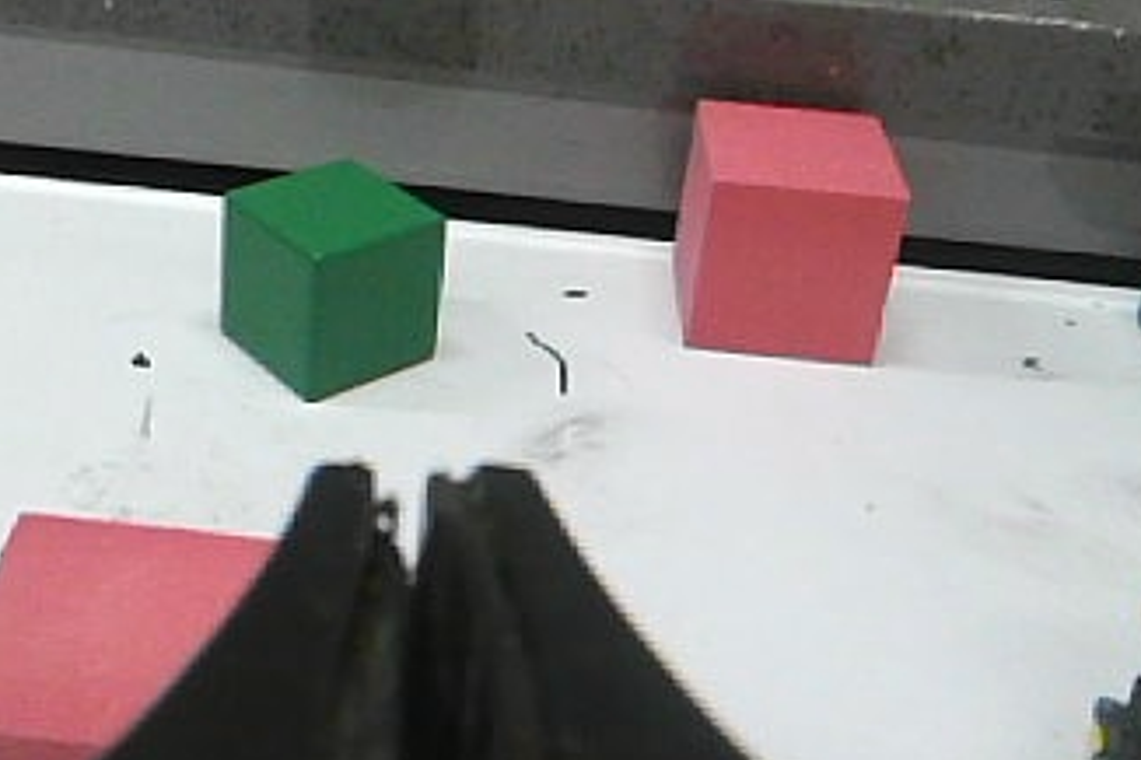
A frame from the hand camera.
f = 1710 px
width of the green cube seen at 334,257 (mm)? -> Probably around 64 mm.
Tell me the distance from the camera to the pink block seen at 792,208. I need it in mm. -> About 514 mm.
